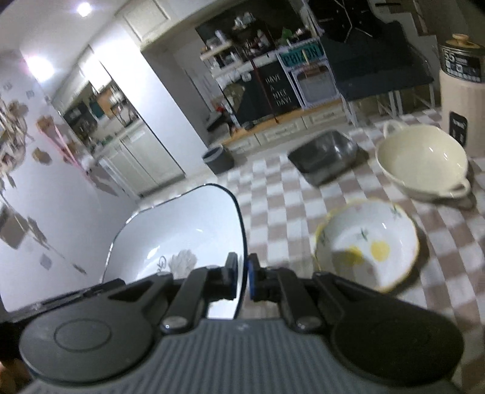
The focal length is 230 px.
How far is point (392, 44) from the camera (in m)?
1.179
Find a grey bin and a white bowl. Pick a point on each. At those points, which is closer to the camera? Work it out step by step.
Grey bin: at (218, 158), depth ~ 209.2 cm
White bowl: at (367, 242), depth ~ 29.0 cm
Comparison: 29.0 < 209.2
Closer to the camera: white bowl
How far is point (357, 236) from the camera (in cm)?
30.7
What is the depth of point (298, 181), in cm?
47.1
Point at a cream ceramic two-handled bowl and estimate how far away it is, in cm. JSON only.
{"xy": [426, 163], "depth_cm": 31.8}
